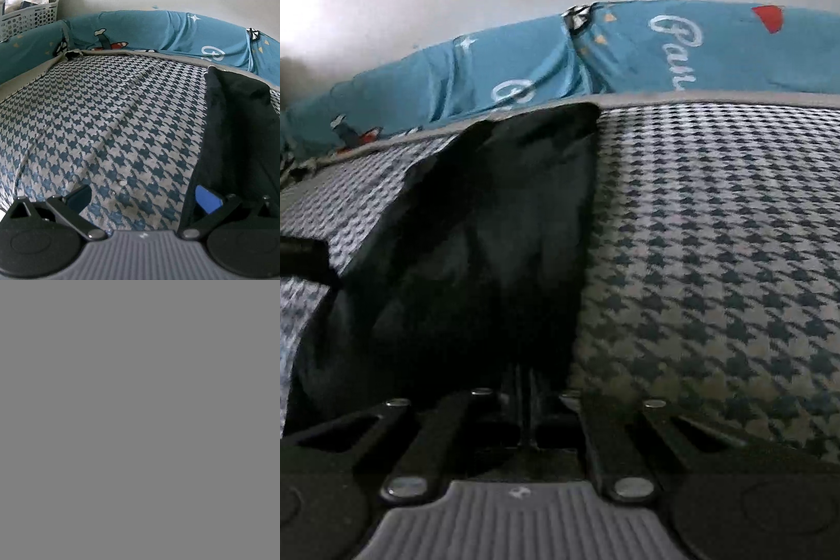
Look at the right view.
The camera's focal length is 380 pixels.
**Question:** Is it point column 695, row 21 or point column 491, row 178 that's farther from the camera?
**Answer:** point column 695, row 21

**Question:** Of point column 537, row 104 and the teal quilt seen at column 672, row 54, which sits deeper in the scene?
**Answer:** point column 537, row 104

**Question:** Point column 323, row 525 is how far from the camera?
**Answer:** 40 mm

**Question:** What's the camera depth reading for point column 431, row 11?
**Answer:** 623 mm

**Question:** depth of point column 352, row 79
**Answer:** 654 mm

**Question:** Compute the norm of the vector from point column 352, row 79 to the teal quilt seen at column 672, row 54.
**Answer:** 635 mm

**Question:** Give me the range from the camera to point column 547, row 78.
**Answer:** 588 mm

